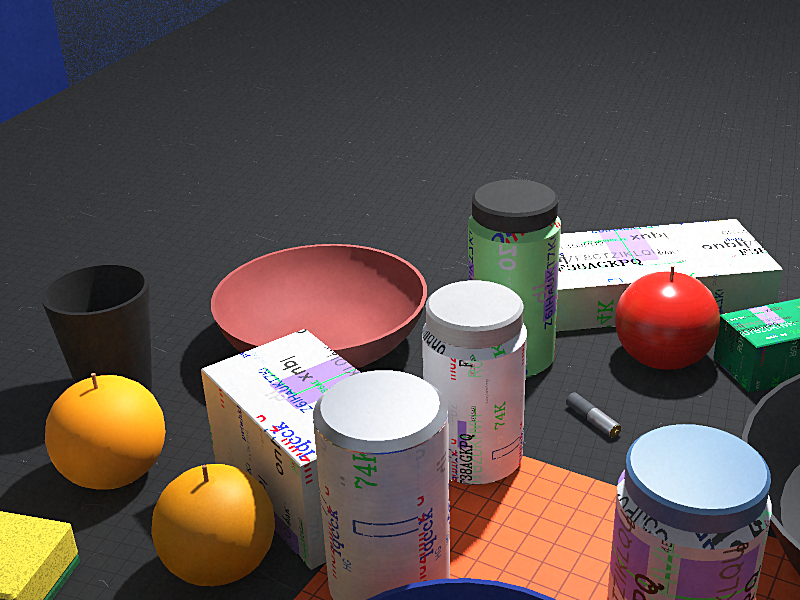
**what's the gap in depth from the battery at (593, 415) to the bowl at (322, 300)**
5.6 inches

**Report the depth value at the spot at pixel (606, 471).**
25.4 inches

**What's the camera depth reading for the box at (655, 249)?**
32.1 inches

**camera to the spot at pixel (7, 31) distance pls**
122.4 inches

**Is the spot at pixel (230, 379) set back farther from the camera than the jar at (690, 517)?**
yes

